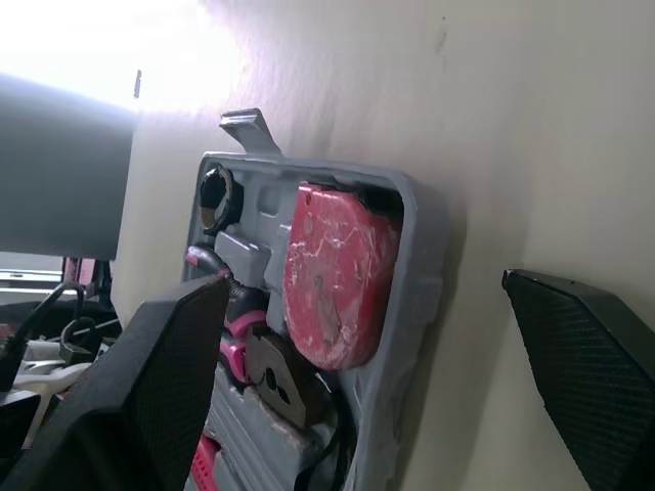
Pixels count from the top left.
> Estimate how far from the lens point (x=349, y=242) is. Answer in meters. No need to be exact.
0.12m
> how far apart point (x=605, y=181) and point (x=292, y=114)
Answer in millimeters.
150mm
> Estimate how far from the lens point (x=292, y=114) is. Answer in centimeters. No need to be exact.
20cm
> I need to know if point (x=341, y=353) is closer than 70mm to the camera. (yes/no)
no
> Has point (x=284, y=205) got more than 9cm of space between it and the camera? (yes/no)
yes
